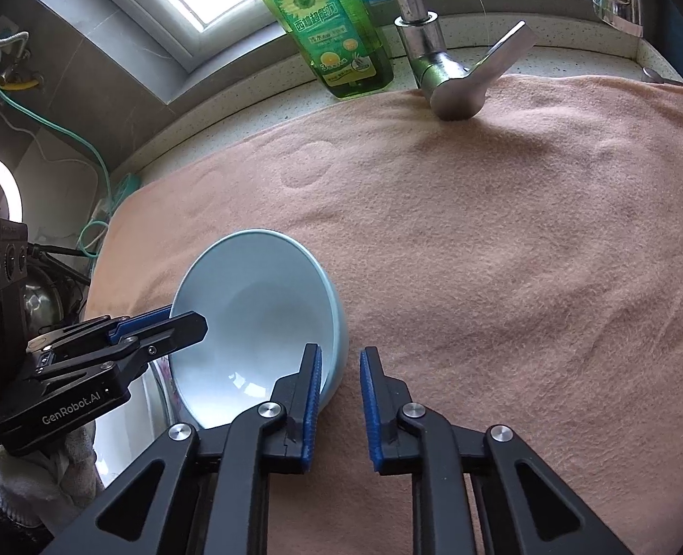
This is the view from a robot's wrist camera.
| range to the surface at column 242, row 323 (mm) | 172 |
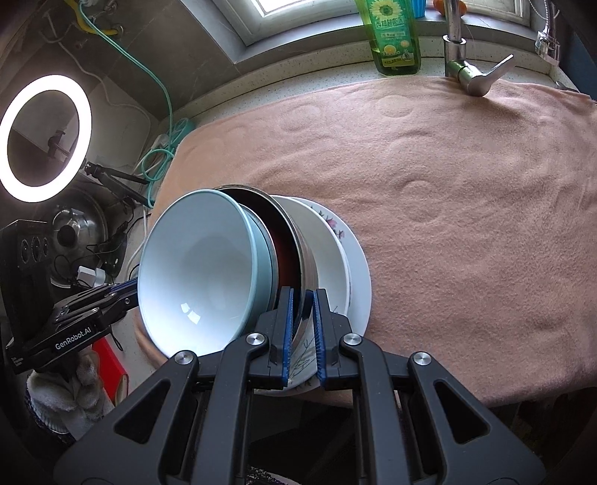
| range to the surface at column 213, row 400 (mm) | 48 |
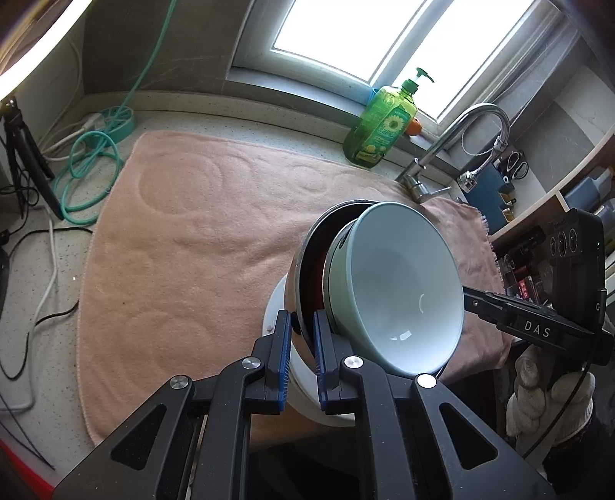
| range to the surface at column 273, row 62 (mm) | 407 |
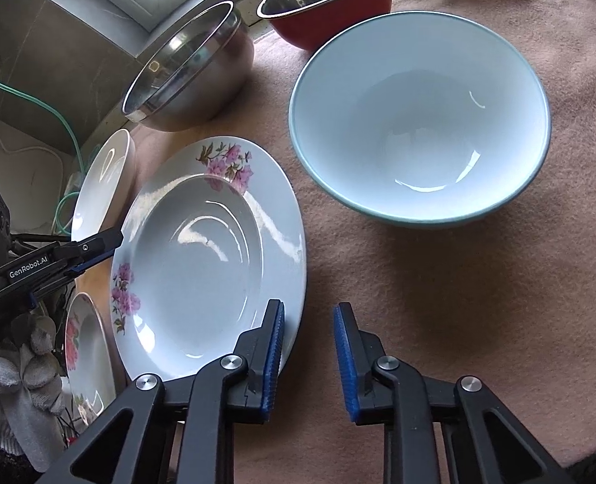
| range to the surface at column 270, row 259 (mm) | 137 |
